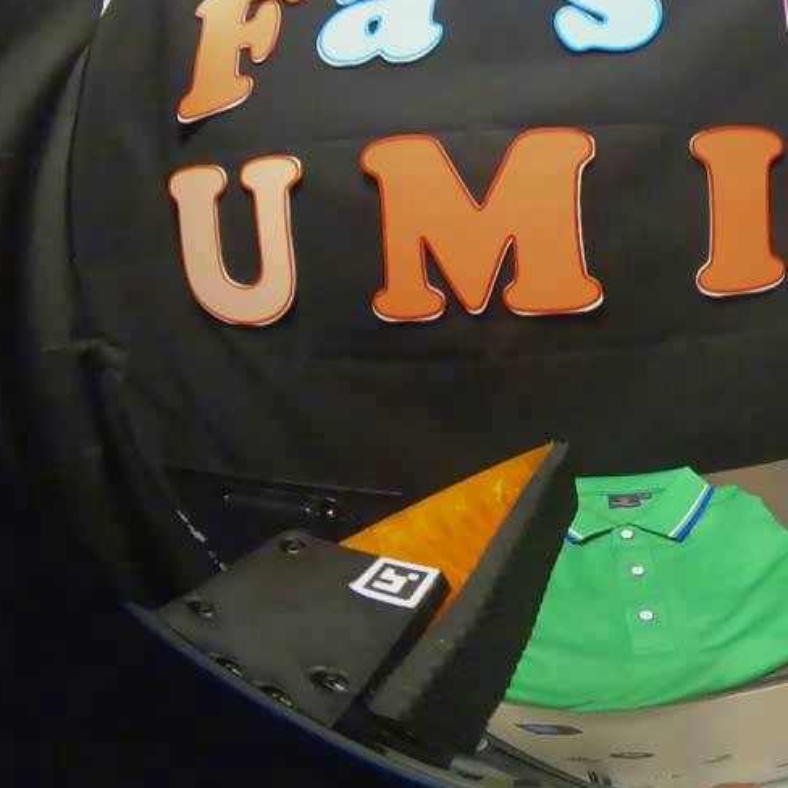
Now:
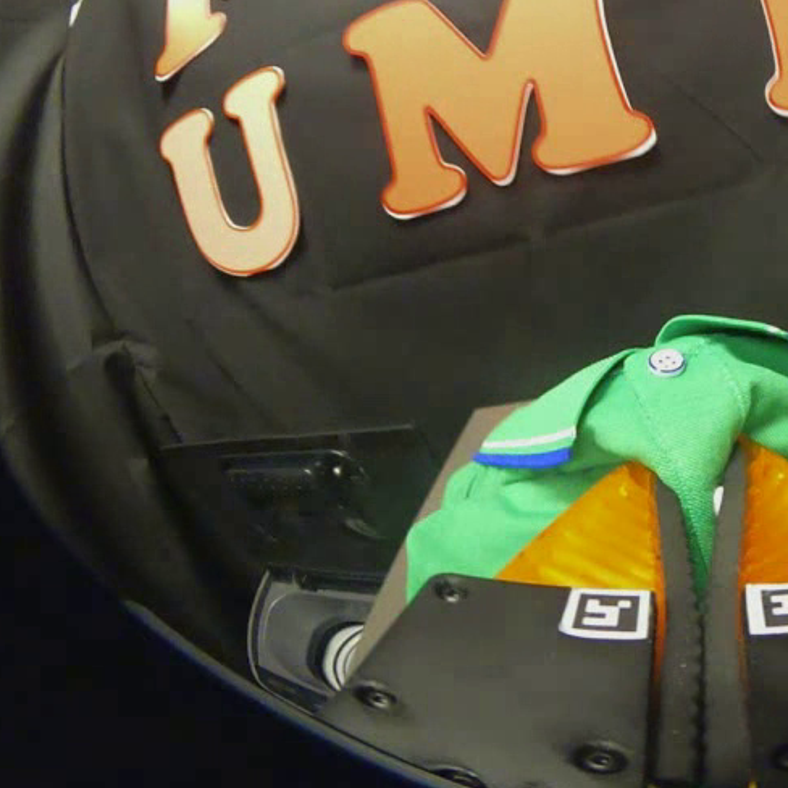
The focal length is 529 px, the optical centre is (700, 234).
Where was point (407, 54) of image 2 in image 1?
[414, 186]
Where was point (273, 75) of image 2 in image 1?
[292, 165]
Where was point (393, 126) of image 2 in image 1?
[391, 245]
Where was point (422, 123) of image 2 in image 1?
[416, 249]
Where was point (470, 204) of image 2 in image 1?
[445, 322]
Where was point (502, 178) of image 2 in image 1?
[475, 309]
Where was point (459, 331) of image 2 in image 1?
[416, 416]
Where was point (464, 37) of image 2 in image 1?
[463, 185]
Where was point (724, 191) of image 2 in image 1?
[646, 345]
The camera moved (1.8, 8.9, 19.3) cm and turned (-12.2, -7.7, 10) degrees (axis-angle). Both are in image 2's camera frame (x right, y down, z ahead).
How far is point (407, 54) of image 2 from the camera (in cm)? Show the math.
In image 1: (414, 186)
Lens distortion: too large to triangulate
Depth: about 58.4 cm
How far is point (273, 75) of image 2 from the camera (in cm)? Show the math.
In image 1: (292, 165)
Lens distortion: too large to triangulate
Depth: about 55.3 cm
